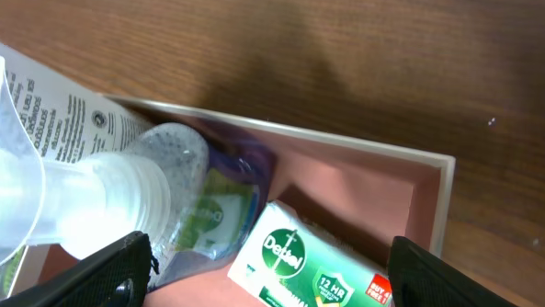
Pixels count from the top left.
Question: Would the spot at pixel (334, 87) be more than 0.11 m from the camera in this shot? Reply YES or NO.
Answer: YES

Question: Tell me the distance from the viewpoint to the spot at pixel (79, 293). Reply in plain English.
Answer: In camera coordinates, the spot at pixel (79, 293) has a depth of 0.062 m.

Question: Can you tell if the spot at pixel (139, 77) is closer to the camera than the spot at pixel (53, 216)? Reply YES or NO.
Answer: NO

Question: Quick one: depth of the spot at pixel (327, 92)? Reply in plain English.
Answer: In this image, the depth of the spot at pixel (327, 92) is roughly 0.223 m.

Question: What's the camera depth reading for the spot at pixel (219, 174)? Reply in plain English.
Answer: The picture puts the spot at pixel (219, 174) at a depth of 0.143 m.

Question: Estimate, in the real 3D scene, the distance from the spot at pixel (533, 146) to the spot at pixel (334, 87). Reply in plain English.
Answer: Going straight from the spot at pixel (533, 146) to the spot at pixel (334, 87) covers 0.125 m.

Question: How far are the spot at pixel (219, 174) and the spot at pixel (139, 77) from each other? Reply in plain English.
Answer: The estimated distance from the spot at pixel (139, 77) to the spot at pixel (219, 174) is 0.191 m.

